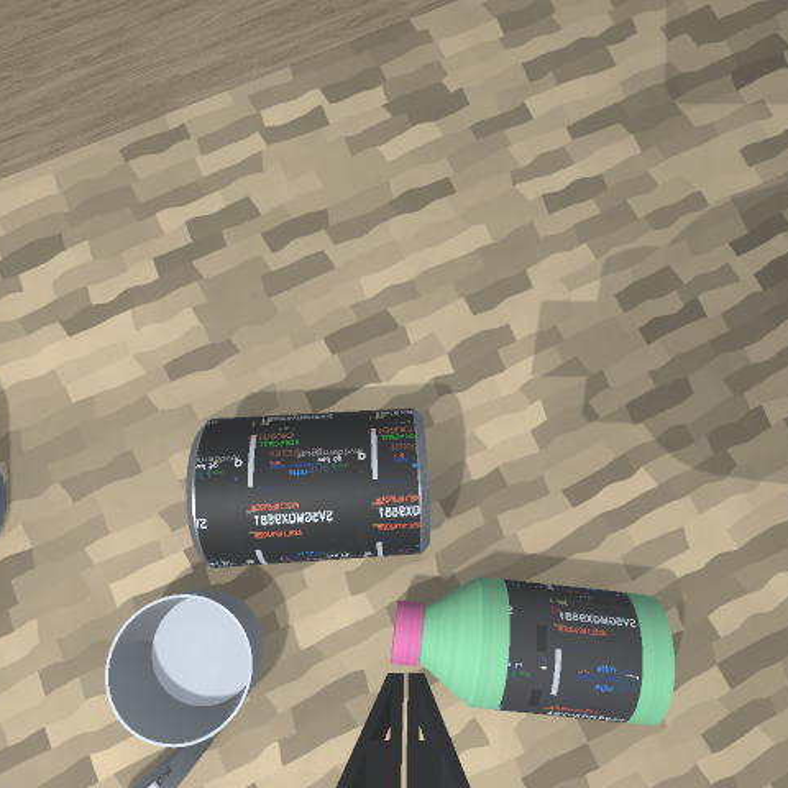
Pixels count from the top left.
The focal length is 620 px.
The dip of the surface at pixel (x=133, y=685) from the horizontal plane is 85°.
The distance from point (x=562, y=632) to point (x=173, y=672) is 205 millimetres.
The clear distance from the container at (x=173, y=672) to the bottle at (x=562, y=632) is 65 millimetres.
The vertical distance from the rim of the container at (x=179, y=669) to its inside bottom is 43 millimetres.
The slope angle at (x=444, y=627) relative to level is 40°.
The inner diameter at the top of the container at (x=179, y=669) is 65 millimetres.
